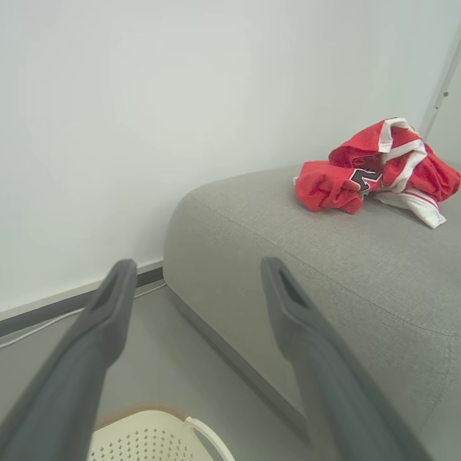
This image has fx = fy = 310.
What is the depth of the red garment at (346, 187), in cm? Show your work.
Actual size: about 14.0 cm
Opposite edges: (295, 184), (377, 189)
Size in the image = sqrt((377 - 295)^2 + (189 - 184)^2) = 82 px
Distance = focal length * actual size / size in the image = 310 * 14.0 / 82 = 52.9 cm
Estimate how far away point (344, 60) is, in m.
0.935
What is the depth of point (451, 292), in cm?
38.3
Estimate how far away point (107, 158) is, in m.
0.648
